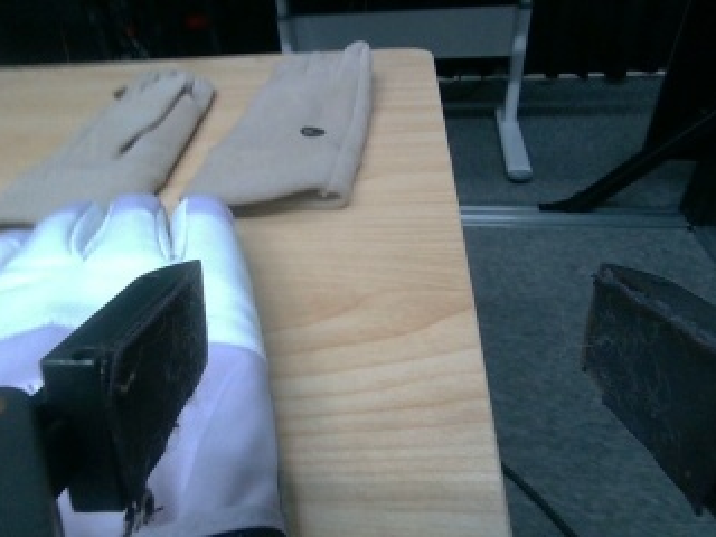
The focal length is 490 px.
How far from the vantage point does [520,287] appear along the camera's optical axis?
3.640 ft

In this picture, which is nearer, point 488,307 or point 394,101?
point 394,101

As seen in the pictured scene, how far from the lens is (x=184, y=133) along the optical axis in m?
0.32

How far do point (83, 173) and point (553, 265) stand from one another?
3.536 ft

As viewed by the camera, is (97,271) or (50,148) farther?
(50,148)

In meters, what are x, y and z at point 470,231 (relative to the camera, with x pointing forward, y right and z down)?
(1.284, 0.295, -0.097)

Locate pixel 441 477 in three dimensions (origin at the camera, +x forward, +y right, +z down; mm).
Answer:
(133, 23, 57)

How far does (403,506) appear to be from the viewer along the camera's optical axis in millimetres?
127

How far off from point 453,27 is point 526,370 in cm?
117.0

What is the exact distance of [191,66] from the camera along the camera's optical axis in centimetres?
45.8

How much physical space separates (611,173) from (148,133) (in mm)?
1219

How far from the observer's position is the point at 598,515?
718 millimetres

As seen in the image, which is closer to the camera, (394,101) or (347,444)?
(347,444)

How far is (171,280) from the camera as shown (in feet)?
0.27

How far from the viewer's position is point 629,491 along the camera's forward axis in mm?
744

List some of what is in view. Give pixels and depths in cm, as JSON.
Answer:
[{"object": "ski glove", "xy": [27, 321], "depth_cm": 13.3}]

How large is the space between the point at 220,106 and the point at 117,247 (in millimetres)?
234

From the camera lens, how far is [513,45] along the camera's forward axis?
1.56 metres
